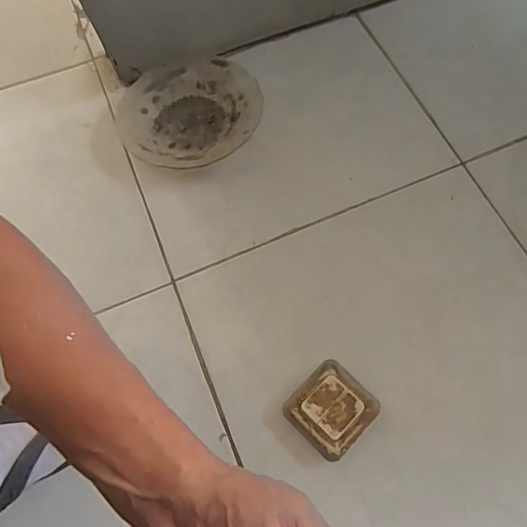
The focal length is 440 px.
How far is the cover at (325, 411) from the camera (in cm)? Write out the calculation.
Opposite edges: (302, 383), (359, 437)
Actual size: about 8.2 cm
Apparent size = sqrt((359 - 302)^2 + (437 - 383)^2) = 79 px
Distance from the camera = focal length * actual size / apparent size = 440 * 8.2 / 79 = 45.7 cm
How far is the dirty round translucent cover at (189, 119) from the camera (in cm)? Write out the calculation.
Opposite edges: (116, 113), (262, 113)
Actual size: about 20.1 cm
Apparent size = 262 - 116 = 146 px
Distance from the camera = focal length * actual size / apparent size = 440 * 20.1 / 146 = 60.6 cm
